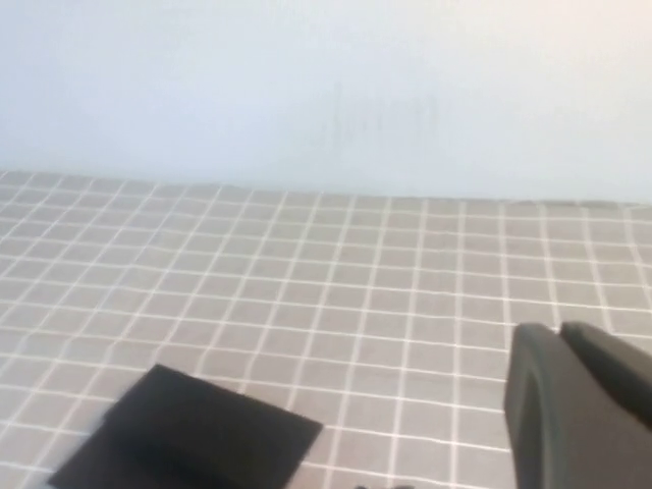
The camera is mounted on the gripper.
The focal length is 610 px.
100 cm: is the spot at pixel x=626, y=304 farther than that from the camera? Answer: No
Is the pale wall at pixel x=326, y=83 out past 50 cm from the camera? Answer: Yes
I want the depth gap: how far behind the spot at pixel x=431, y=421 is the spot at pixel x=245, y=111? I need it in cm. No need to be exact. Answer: About 27 cm.
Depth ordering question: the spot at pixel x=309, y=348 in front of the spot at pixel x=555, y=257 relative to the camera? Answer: Yes
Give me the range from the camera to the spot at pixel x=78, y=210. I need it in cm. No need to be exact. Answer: Roughly 84 cm.
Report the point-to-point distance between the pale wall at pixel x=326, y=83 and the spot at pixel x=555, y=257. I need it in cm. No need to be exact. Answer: Close to 34 cm.
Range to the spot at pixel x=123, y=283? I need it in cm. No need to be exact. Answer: I'd estimate 70 cm.
